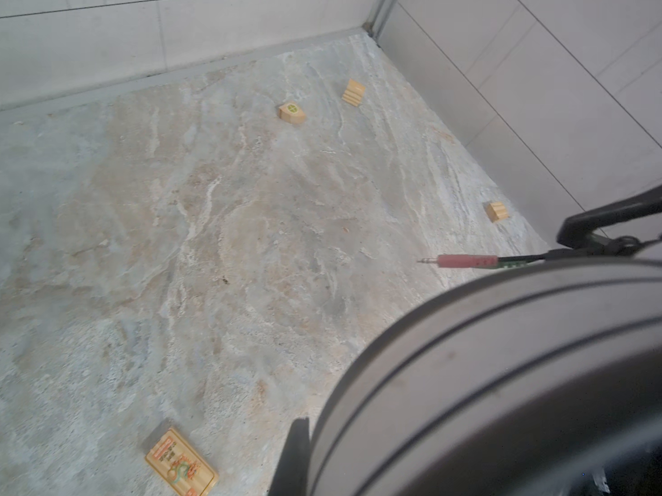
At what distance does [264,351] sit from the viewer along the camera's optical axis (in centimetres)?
31.8

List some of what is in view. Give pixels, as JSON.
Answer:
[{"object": "pink plug", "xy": [460, 260]}, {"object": "headband", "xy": [547, 371]}]

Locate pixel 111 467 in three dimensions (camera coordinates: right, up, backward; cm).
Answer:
(-18.6, -17.4, -23.4)

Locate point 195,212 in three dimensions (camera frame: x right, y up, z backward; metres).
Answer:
(-0.164, 0.039, -0.352)

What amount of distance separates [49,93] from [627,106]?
31.47 inches

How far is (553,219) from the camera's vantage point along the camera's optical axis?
625 mm

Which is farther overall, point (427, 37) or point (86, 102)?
point (427, 37)

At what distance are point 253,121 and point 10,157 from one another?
0.277 m

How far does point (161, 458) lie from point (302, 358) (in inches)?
6.02

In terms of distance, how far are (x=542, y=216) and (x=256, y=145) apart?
0.571 metres

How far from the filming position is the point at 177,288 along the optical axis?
12.25 inches

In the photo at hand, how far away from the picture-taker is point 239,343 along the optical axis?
313 millimetres

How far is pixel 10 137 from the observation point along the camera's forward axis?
12.12 inches

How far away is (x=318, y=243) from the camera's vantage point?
39.9 cm

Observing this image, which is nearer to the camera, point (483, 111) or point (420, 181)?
point (420, 181)

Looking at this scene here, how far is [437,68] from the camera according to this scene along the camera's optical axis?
25.70 inches

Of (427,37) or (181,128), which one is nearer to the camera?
(181,128)

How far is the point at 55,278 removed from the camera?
0.893ft
